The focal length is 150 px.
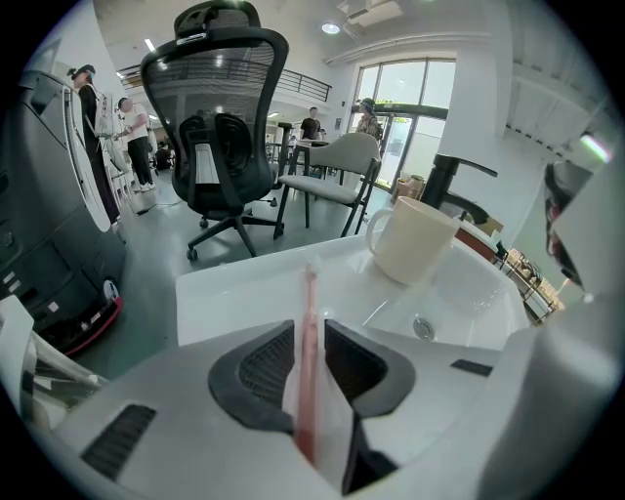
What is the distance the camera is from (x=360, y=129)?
1716 mm

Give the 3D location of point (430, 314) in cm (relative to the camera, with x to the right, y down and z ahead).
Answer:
(14.6, 8.1, 14.1)

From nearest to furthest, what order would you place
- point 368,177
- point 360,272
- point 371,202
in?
point 360,272
point 368,177
point 371,202

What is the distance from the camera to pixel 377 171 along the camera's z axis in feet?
2.161

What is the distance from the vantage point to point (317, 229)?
4.103ft

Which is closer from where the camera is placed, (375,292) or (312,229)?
(375,292)

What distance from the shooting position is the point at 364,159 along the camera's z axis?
78.8 cm

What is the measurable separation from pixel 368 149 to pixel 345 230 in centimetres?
54.3

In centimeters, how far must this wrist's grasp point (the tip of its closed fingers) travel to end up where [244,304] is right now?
6.3

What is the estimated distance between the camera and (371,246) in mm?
180

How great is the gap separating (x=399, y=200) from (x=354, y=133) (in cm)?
96.3

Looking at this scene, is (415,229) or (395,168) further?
(395,168)

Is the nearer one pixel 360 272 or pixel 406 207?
pixel 406 207

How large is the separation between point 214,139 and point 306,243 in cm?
81.3

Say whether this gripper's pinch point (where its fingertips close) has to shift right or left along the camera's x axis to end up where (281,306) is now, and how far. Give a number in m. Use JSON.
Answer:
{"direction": "left", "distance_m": 0.032}

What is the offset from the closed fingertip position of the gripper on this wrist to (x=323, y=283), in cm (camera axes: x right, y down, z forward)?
(0.5, -1.8, 3.6)

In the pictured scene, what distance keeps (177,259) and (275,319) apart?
3.235 ft

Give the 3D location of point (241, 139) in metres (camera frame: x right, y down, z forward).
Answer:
(-0.258, -0.410, 0.445)

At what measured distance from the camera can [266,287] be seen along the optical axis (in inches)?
5.07

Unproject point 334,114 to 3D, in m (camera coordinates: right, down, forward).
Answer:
(0.820, -4.624, 3.997)

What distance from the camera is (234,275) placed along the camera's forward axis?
0.429ft

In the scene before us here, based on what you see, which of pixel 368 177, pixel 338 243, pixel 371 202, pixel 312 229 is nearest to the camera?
pixel 338 243

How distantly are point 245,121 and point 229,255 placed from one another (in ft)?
2.287

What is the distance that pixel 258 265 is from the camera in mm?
147

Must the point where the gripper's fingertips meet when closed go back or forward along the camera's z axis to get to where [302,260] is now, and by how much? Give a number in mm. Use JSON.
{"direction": "forward", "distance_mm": 56}

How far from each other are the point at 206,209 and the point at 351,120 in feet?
18.228

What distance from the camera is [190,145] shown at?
364 mm
